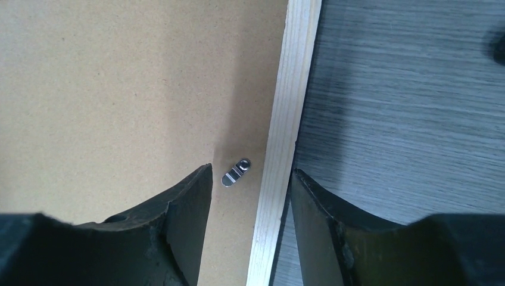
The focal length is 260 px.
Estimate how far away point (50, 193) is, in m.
0.22
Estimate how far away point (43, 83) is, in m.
0.18
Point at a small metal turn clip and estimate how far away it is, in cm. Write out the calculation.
Position in the image: (236, 172)
Edge pixels: (223, 185), (249, 159)
Span in the image = √((249 − 223)² + (185 − 159)²) = 37 px
Physical span ≈ 2.4 cm
Depth = focal length × physical span ÷ span in the image = 260 × 2.4 ÷ 37 = 16.9 cm
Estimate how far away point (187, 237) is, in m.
0.10
